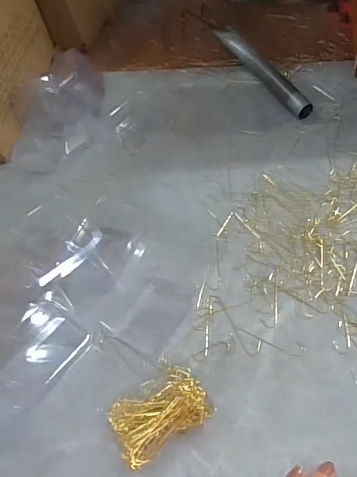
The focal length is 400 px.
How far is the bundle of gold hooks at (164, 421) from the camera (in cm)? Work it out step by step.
Endpoints: (117, 442), (200, 383)
Real size ≈ 7.8 cm
Size in pixels = √((200 - 117)² + (442 - 383)²) = 102 px
Depth = focal length × real size / size in pixels = 400 × 7.8 / 102 = 30.6 cm
